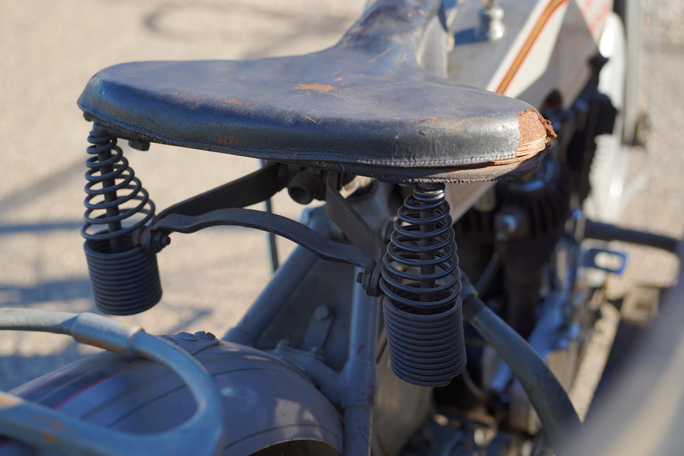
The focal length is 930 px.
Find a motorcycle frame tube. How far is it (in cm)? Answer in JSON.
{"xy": [527, 371], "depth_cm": 85.8}
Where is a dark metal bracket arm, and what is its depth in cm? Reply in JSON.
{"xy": [259, 224], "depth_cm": 82.2}
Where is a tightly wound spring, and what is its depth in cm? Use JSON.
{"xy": [423, 291], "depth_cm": 74.0}
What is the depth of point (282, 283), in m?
0.98
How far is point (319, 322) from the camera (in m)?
0.96
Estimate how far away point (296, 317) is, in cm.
98.6
